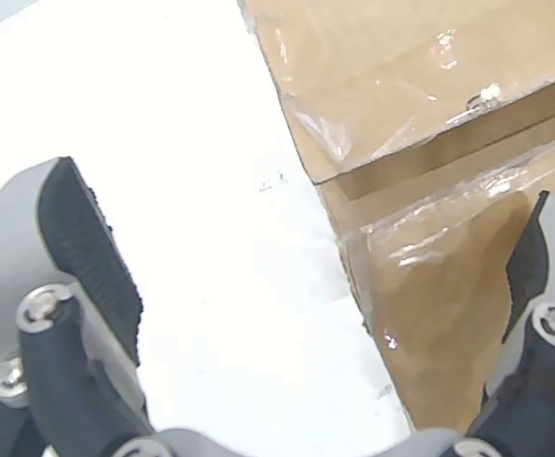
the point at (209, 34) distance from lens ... 37.7 cm
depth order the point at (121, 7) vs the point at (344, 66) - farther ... the point at (121, 7)
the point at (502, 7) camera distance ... 14.8 cm
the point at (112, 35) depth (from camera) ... 40.5 cm
